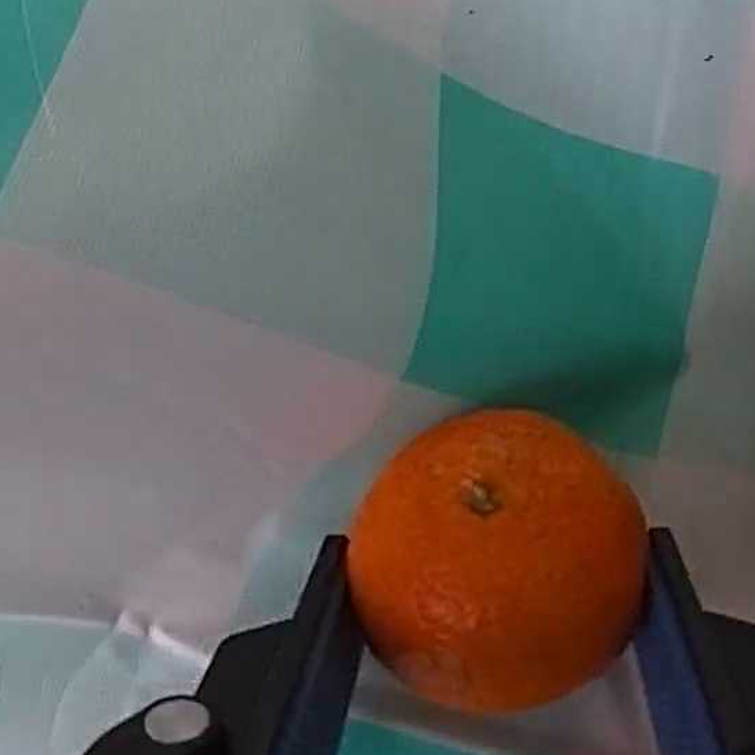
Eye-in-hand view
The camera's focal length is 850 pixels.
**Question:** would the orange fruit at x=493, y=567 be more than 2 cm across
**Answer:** yes

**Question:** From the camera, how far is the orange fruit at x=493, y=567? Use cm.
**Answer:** I'd estimate 9.9 cm.

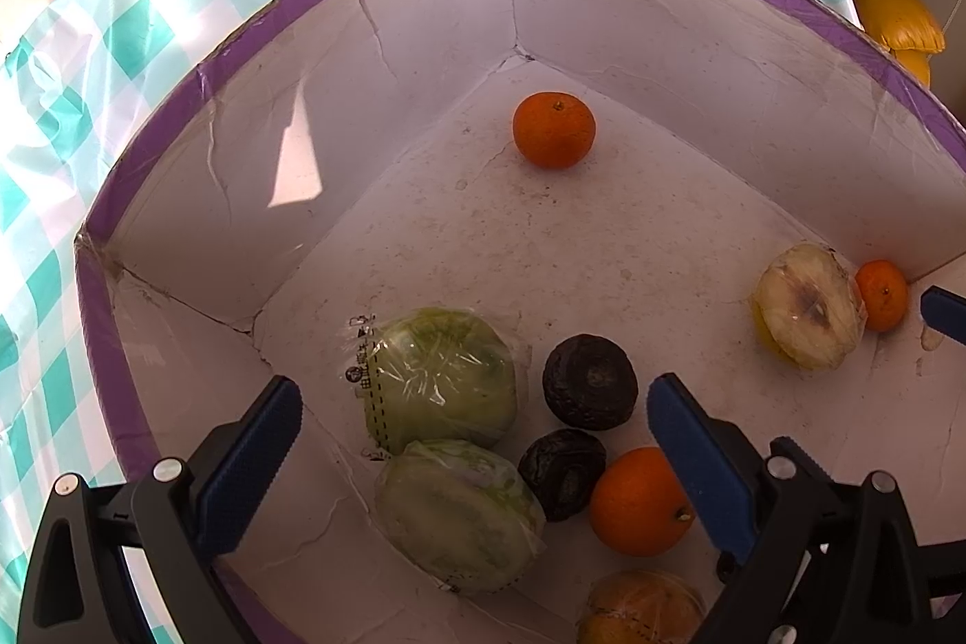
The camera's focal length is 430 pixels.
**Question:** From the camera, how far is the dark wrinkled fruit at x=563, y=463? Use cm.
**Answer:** I'd estimate 14.0 cm.

